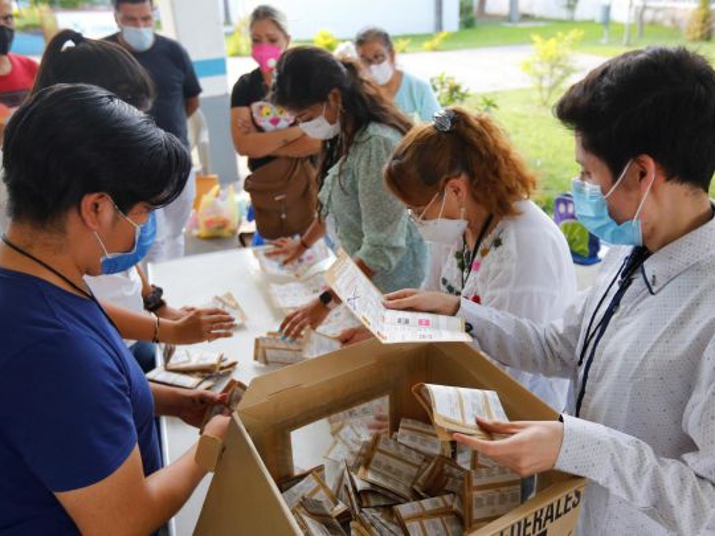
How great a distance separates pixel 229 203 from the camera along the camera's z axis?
500 centimetres

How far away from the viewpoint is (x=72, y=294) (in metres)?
1.04

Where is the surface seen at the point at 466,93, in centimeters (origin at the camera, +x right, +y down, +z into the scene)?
(105, -168, 558)

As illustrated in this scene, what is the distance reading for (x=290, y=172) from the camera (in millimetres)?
3405

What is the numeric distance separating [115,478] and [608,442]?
0.80m

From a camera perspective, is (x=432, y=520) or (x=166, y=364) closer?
(x=432, y=520)

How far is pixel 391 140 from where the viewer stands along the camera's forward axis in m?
2.08

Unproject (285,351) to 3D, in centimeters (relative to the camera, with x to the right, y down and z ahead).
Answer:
(-23, 26, 185)

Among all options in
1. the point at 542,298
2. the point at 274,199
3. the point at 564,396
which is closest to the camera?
the point at 542,298

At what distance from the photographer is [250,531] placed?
924 mm

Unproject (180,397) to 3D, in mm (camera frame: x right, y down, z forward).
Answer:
(-470, 346, 1584)

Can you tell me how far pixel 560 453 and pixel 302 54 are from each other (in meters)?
1.64

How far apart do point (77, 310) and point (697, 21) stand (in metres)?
4.34

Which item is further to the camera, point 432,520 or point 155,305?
point 155,305

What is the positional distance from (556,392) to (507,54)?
8.49 meters

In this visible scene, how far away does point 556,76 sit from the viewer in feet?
20.4

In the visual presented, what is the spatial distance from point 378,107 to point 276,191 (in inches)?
54.3

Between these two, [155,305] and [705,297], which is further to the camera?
[155,305]

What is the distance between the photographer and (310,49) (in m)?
2.10

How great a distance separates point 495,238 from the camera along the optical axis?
154cm

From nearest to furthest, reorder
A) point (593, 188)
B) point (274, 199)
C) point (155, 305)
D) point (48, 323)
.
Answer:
1. point (48, 323)
2. point (593, 188)
3. point (155, 305)
4. point (274, 199)

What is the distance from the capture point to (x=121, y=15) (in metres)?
3.34

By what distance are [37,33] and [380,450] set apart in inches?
252
